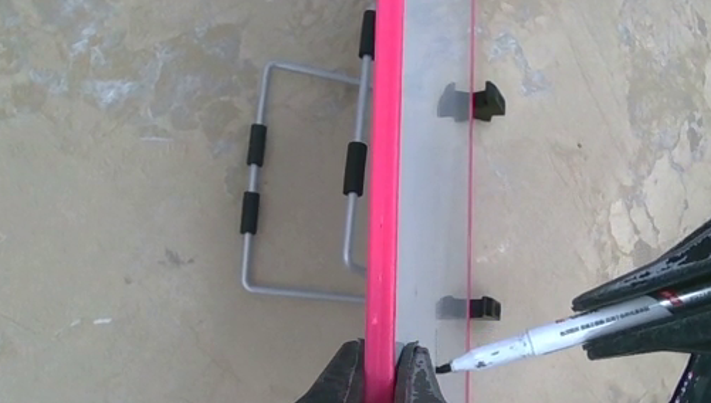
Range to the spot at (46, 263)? It's 36.0 cm away.
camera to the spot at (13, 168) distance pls Looks like 36.7 cm.
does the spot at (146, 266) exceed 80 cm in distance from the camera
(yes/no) no
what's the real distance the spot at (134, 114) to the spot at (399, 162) It comes to 30.2 cm.
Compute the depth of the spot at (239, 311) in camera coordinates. About 38.4 cm from the camera.
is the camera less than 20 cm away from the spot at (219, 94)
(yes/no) no
